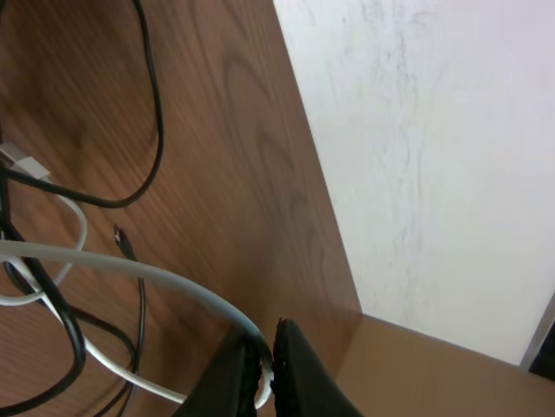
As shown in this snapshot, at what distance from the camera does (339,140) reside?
21.88 inches

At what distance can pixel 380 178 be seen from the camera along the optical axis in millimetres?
578

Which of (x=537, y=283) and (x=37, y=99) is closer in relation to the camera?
(x=37, y=99)

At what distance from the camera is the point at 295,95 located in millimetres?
506

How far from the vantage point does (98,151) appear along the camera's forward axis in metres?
0.282

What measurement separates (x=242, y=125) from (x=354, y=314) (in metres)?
0.659

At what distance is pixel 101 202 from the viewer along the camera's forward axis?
0.959ft

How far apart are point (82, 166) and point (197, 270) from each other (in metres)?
0.175

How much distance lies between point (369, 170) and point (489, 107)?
193 millimetres

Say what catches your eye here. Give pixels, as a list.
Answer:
- thin white cord (121,269)
- thin black cord (161,127)

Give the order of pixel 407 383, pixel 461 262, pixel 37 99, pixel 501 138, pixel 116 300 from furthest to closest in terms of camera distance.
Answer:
pixel 407 383 → pixel 461 262 → pixel 501 138 → pixel 116 300 → pixel 37 99

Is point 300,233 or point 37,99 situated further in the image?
point 300,233

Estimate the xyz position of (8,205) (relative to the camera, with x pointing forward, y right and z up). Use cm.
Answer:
(23.7, -17.6, 0.2)

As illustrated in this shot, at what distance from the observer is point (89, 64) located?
0.864 feet

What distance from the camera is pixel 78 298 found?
292 mm

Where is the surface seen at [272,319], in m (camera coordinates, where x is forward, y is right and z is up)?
(0.577, -0.009, -0.170)

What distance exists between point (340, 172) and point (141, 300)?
0.374 metres

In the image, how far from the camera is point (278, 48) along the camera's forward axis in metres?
0.451
